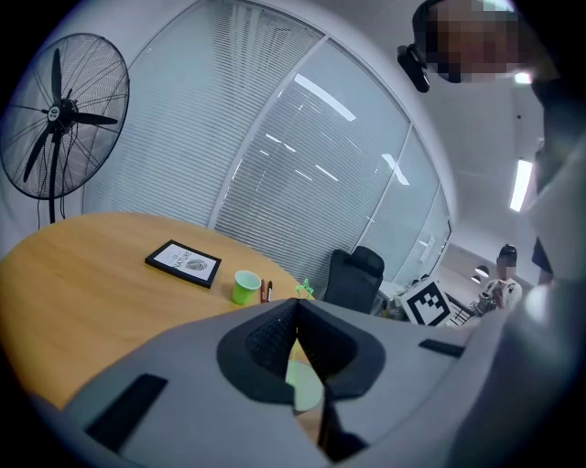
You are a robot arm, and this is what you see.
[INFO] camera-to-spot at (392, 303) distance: 18 cm
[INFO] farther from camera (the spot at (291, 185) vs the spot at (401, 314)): The spot at (291, 185)
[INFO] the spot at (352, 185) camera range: 94 cm
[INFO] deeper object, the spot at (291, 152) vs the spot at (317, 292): The spot at (317, 292)
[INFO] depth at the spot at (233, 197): 75 cm
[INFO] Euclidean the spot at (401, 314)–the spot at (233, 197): 84 cm
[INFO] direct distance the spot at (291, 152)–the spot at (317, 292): 115 cm
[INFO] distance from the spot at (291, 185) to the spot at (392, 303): 78 cm
